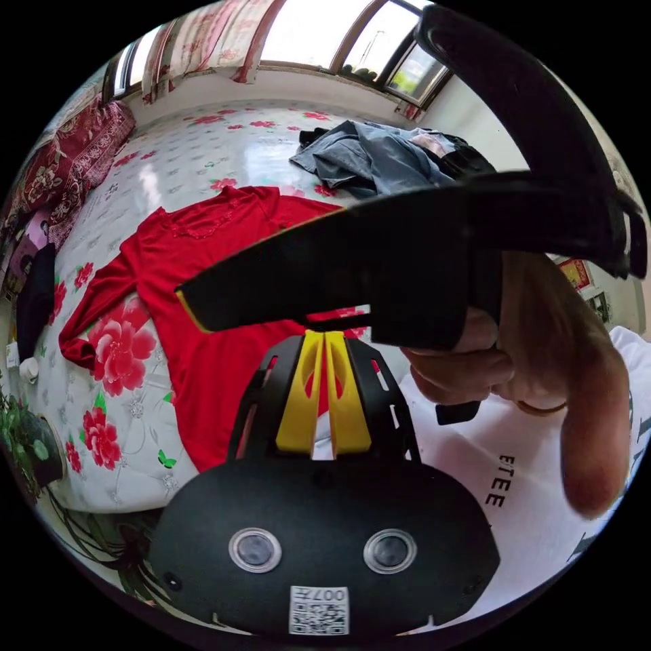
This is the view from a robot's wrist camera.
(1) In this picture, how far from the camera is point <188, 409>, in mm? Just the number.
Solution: 255
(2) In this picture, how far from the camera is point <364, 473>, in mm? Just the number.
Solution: 47
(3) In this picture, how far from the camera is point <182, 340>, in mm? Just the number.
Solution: 285
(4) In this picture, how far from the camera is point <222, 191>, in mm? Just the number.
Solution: 402
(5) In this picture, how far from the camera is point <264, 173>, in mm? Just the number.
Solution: 490
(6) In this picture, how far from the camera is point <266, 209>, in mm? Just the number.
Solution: 428
